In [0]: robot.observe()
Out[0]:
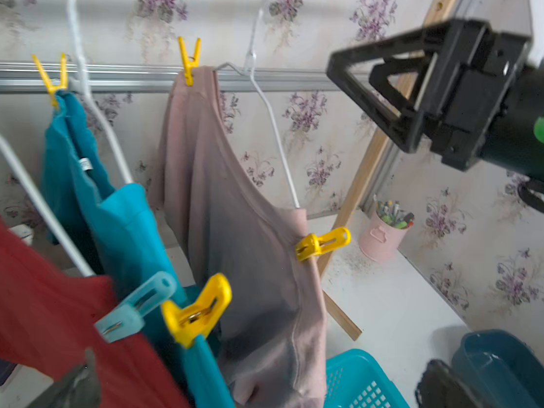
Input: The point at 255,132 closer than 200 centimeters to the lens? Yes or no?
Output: yes
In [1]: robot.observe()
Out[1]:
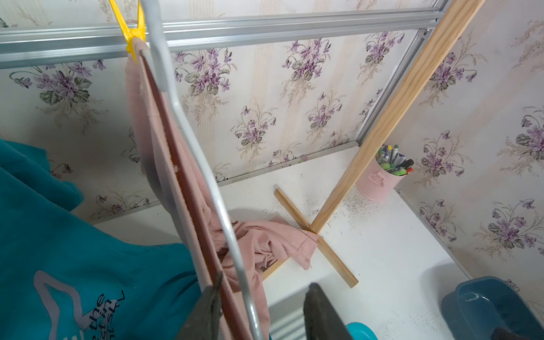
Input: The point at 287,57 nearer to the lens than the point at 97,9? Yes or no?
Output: no
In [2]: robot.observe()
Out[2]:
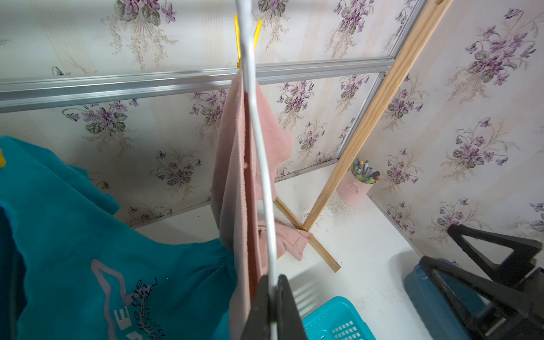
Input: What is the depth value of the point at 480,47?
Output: The point at 480,47 sits about 48.1 centimeters away.
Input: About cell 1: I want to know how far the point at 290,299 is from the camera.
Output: About 52.2 centimeters.
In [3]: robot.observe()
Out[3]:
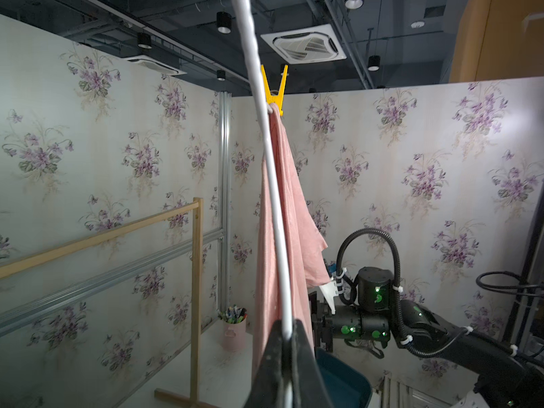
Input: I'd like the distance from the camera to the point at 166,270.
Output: The depth is 86.4 centimeters.
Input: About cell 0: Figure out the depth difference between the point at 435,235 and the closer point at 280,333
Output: Looks like 62.5 centimeters.
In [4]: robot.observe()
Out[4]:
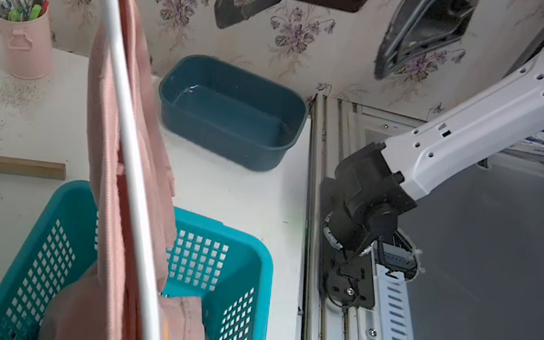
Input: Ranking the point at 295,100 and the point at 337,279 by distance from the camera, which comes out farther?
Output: Looks like the point at 295,100.
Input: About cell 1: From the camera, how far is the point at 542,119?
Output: Roughly 49.9 centimeters.
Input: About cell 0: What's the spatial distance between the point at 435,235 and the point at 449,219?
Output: Approximately 6.4 centimeters.
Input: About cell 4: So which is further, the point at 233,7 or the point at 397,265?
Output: Looks like the point at 397,265.
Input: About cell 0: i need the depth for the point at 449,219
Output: It's roughly 88.0 centimeters from the lens.
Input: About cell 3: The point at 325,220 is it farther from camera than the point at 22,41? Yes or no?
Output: yes
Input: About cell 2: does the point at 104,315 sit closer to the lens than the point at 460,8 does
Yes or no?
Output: yes
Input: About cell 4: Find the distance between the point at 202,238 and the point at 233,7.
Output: ~29.4 centimeters
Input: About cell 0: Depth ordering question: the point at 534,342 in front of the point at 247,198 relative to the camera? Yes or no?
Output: no
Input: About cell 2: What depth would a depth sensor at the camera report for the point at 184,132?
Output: Its depth is about 48.9 centimeters.
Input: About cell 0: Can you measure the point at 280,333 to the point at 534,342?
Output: It comes to 75.0 centimeters.
